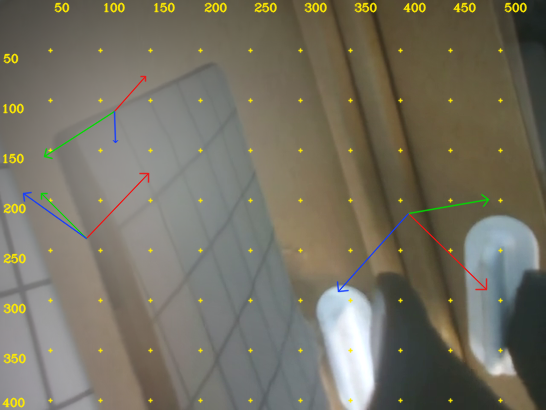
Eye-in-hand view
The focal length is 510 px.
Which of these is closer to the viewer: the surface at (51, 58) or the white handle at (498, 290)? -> The white handle at (498, 290).
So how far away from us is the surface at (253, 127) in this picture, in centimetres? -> Approximately 14.0 centimeters.
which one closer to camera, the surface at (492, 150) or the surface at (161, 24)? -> The surface at (492, 150).
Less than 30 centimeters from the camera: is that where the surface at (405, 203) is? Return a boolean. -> True
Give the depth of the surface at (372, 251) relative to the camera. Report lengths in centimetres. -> Approximately 13.3 centimeters.
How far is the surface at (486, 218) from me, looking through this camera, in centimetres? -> Approximately 12.3 centimeters.
